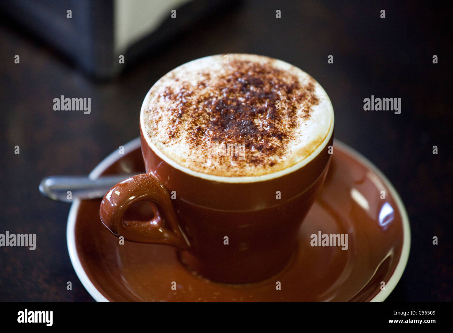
the brown saucer len ... 6.1 inches.
the brown ceramic cup camera range ... 12.1 inches.
the brown saucer camera depth ... 13.5 inches.
depth at the metal spoon ... 14.1 inches.
